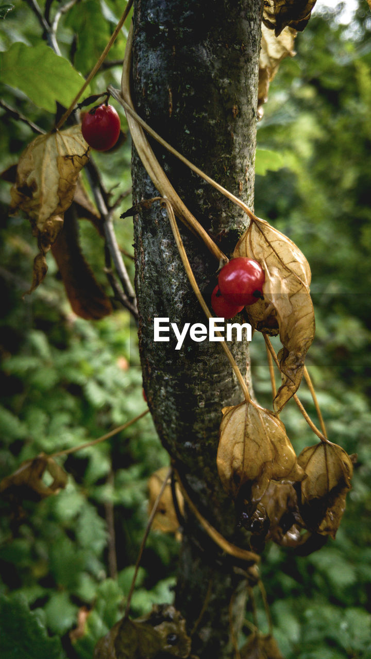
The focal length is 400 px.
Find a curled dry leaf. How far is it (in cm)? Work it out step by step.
Location: (281, 300)
Edges: (267, 223), (294, 393)
Apparent size = √((294 - 267)² + (393 - 223)²) = 172 px
Real size ≈ 3.6 cm
Depth = focal length × real size / apparent size = 400 × 3.6 / 172 = 8.4 cm
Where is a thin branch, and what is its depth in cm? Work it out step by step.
Location: (152, 158)
Edges: (130, 28), (217, 259)
Apparent size = √((217 - 130)² + (259 - 28)²) = 247 px
Real size ≈ 5.5 cm
Depth = focal length × real size / apparent size = 400 × 5.5 / 247 = 8.9 cm
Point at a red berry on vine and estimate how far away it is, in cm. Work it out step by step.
Location: (101, 127)
Edges: (98, 150), (103, 103)
Apparent size = √((103 - 98)² + (150 - 103)²) = 47 px
Real size ≈ 1.2 cm
Depth = focal length × real size / apparent size = 400 × 1.2 / 47 = 10.2 cm
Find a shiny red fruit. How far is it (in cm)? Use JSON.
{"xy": [241, 280], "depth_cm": 8.1}
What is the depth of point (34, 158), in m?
0.095
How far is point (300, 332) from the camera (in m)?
0.080
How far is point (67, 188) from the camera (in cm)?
9.2
